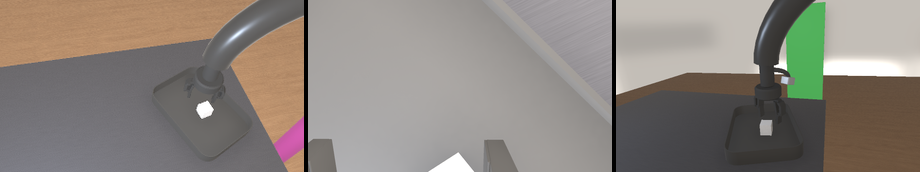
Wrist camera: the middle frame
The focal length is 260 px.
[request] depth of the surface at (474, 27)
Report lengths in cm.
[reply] 12.2 centimeters
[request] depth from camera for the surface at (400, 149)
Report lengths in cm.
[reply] 14.0 centimeters
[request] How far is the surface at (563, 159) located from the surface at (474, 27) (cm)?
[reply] 8.5 centimeters
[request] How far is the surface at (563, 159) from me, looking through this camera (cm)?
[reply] 14.0 centimeters
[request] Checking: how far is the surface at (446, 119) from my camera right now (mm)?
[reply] 135 millimeters
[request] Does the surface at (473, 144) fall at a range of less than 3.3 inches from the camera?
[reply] No
